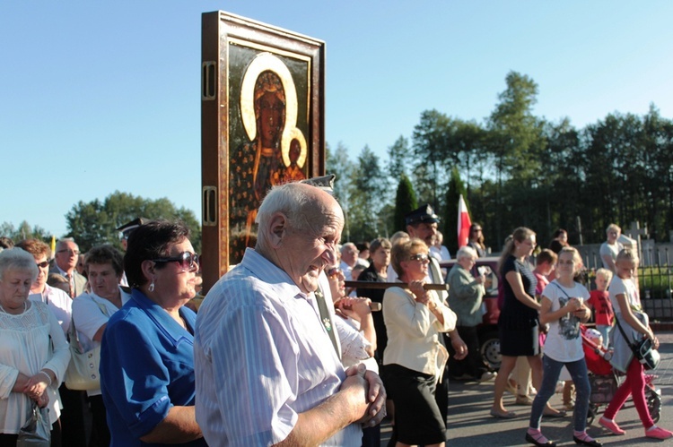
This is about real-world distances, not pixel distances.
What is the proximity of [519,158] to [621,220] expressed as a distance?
1219 centimetres

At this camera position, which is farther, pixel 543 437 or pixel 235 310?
pixel 543 437

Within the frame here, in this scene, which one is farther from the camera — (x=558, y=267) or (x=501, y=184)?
(x=501, y=184)

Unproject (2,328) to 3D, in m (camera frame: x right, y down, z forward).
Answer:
(-2.02, 0.63, 4.25)

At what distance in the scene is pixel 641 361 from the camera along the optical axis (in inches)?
268

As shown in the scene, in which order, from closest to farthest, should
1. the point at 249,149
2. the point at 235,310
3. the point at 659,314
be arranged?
the point at 235,310 → the point at 249,149 → the point at 659,314

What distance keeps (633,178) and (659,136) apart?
5.03 meters

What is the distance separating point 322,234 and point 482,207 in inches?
3104

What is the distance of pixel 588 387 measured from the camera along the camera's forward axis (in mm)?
6422

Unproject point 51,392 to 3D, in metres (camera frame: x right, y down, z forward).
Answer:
(-1.78, 1.06, 4.40)

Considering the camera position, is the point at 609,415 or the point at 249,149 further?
the point at 609,415

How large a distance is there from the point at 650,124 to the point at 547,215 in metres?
13.6

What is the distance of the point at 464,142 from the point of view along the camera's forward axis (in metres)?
79.8

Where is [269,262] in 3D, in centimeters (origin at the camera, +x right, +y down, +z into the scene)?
(-19, 11, 203)

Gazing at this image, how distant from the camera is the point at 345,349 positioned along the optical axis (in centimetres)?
246

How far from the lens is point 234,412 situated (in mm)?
1725

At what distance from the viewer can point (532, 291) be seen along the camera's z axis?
7871 mm

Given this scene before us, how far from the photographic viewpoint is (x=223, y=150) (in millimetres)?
4023

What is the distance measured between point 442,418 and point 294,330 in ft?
12.5

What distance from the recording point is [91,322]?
4.79 meters

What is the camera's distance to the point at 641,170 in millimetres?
71250

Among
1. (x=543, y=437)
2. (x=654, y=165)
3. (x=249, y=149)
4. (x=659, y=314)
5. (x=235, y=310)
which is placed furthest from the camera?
(x=654, y=165)

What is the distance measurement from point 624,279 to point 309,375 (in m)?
5.93
